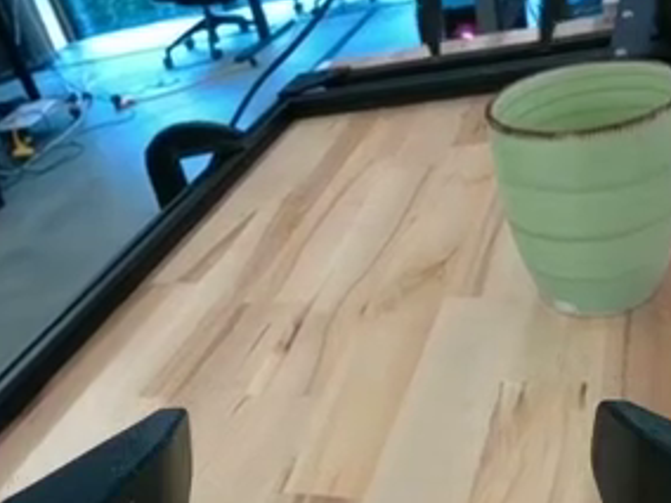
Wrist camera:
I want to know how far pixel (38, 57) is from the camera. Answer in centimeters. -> I'd estimate 495.4 cm.
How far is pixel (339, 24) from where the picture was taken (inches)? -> It's roughly 176.4 in from the lens.
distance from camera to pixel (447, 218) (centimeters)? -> 50.5 cm.
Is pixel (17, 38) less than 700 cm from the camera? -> Yes
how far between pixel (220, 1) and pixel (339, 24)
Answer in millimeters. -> It comes to 835 mm.
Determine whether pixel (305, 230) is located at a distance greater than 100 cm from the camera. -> No
